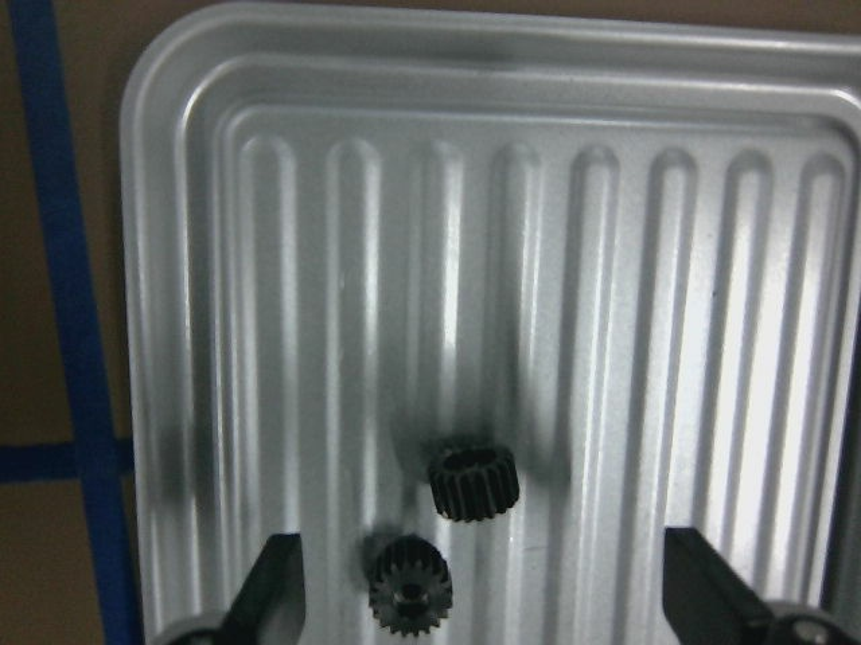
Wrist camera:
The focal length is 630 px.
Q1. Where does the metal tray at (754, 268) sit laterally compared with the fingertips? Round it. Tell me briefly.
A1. 0.08 meters to the right, more or less.

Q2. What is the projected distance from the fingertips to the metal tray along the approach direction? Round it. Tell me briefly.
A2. 0.02 meters in the pointing direction.

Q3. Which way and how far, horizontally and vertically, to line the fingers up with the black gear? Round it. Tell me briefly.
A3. 0.00 meters to the left and 0.02 meters up.

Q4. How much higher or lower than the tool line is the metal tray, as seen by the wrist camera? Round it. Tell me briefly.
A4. 0.07 meters up in the tool frame.

